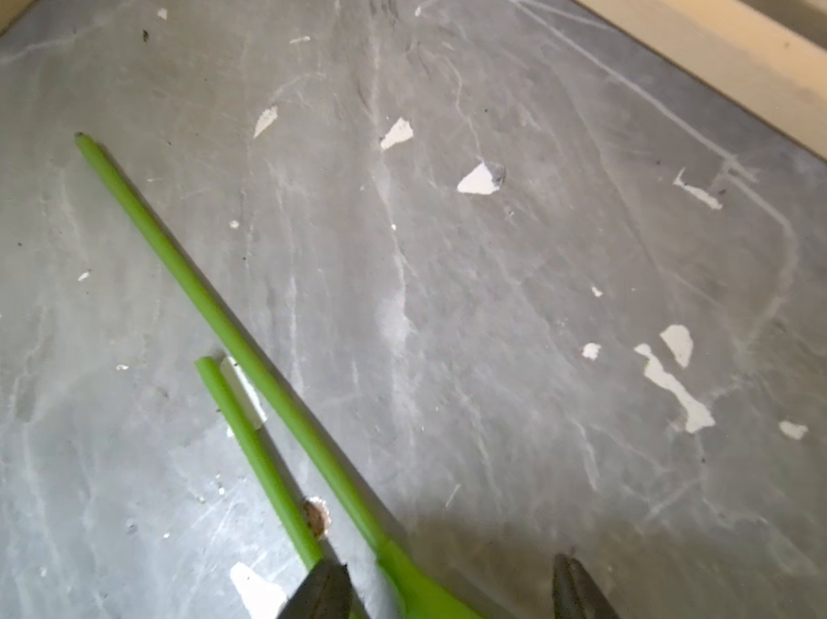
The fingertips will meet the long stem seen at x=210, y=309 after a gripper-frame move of 66 millimetres left, 33 millimetres up and 55 millimetres forward.
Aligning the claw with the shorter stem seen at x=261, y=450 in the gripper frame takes 47 millimetres left and 6 millimetres up.
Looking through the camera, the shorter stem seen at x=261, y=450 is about 120 millimetres away.
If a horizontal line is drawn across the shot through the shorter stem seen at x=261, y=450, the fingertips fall below it.
